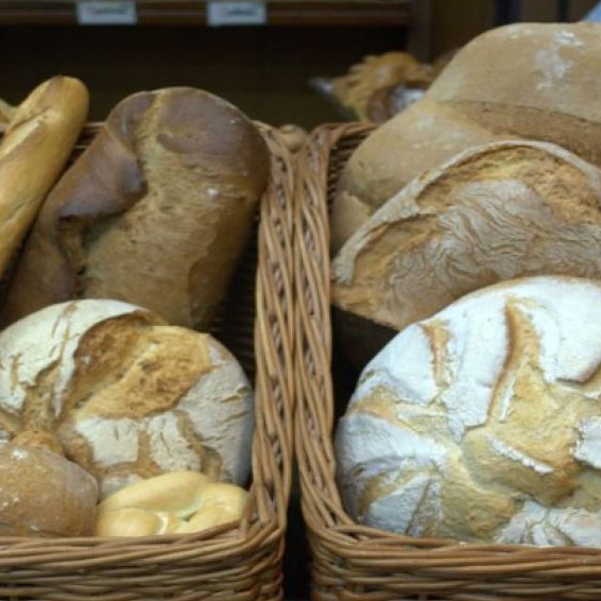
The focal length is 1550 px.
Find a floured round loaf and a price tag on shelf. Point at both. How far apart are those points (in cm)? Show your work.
Floured round loaf: at (116, 393), depth ≈ 117.3 cm
Price tag on shelf: at (106, 12), depth ≈ 205.7 cm
Offset across the image ≈ 48.0 cm
Depth offset = 205.7 − 117.3 = 88.4 cm
Straight-line distance = √(offset across the image² + depth offset²) = √(48.0² + 88.4²) = 100.6 cm
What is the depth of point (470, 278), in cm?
121.1
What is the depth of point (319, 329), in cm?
119.6
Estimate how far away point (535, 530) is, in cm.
105.4
